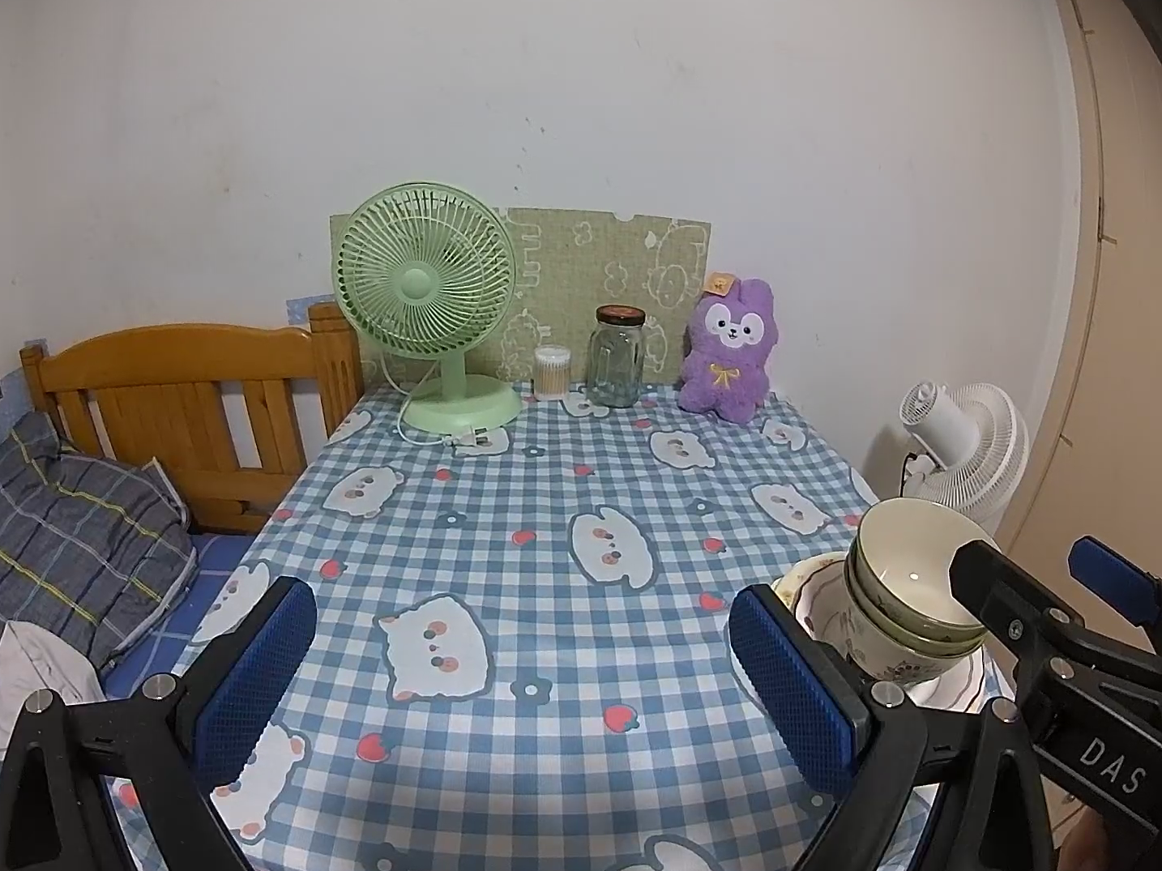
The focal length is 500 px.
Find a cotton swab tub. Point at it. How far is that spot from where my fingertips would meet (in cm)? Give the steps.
Where the fingertips would meet: pixel (519, 568), depth ≈ 13.1 cm
Cotton swab tub: pixel (552, 373), depth ≈ 72.3 cm
Ahead = object depth - fingertip depth = 72.3 - 13.1 = 59.2 cm
Right of the fingertips ≈ 4.7 cm
Down from the fingertips ≈ -13.0 cm
Straight-line distance = sqrt(ahead^2 + right^2 + down^2) = sqrt(59.2^2 + 4.7^2 + (-13.0)^2) = 60.8 cm
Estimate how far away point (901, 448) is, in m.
0.84
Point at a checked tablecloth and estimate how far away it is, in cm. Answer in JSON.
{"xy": [515, 521], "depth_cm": 48.8}
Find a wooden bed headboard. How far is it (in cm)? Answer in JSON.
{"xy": [191, 399], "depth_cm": 80.9}
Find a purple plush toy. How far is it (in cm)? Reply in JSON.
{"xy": [732, 351], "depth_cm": 66.5}
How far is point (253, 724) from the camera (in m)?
0.07
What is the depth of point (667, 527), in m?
0.48
